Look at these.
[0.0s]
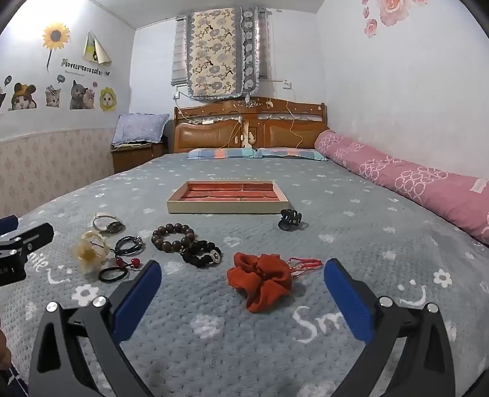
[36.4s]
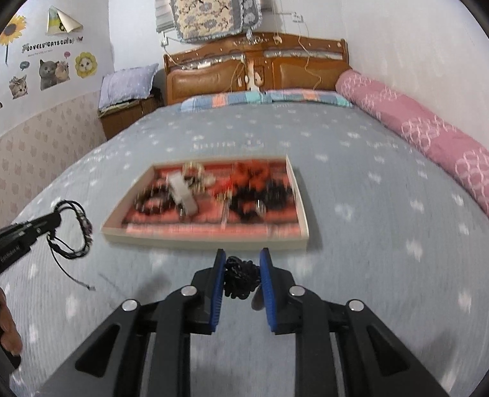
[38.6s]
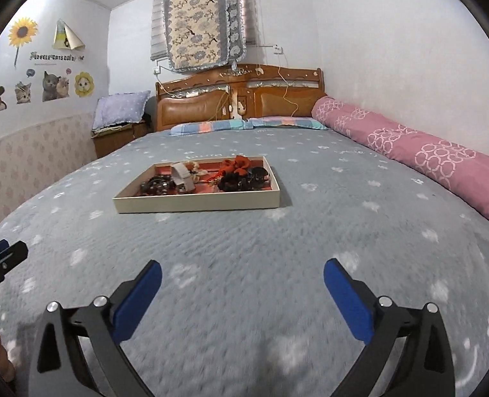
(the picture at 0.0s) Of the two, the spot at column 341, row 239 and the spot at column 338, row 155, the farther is the spot at column 338, row 155.
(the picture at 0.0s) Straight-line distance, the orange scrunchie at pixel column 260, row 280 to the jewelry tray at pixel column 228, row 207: 30.0 cm.
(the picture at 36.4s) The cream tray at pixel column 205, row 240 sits 24.6 cm from the camera.
